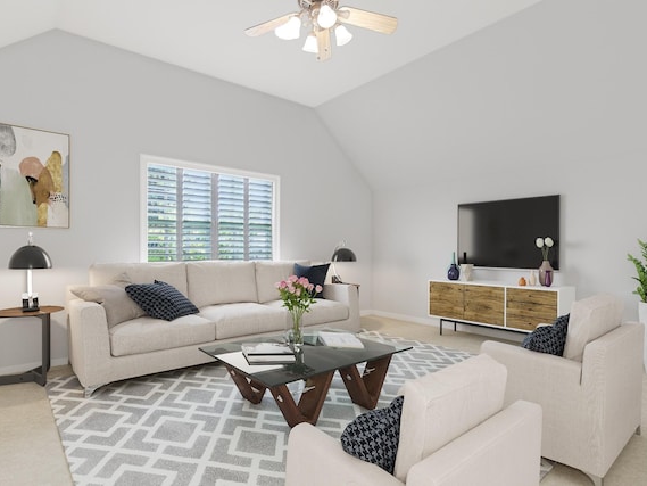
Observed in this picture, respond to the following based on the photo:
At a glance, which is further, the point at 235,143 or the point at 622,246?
the point at 235,143

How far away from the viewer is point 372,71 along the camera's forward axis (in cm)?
465

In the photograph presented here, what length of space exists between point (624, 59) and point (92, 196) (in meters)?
5.01

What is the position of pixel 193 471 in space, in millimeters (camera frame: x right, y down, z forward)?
(-663, 1169, 2077)

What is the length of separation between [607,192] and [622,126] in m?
0.68

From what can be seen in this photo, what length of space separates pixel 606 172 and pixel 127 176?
16.5 ft

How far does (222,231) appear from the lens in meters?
5.12

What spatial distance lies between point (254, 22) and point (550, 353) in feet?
11.3

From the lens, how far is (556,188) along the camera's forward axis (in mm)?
4601

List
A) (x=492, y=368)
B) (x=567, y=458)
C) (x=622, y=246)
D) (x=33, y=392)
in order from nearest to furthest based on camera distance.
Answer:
(x=492, y=368) → (x=567, y=458) → (x=33, y=392) → (x=622, y=246)

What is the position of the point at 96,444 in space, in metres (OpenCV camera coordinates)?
(-1.31, 1.16, 2.34)

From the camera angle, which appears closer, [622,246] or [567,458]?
[567,458]

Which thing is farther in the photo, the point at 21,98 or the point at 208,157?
the point at 208,157

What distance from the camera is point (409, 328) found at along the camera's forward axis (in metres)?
5.59

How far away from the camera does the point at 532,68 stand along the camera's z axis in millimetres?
3827

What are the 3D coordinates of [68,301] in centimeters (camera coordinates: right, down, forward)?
(-233, 53, 371)

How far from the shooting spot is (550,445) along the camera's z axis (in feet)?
6.70

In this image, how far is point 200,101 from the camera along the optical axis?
4834mm

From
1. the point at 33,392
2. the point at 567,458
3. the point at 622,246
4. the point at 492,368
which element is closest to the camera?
the point at 492,368

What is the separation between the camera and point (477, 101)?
445 centimetres

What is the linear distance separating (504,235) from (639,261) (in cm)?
141

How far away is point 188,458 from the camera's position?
2.21 m

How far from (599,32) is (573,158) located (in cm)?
147
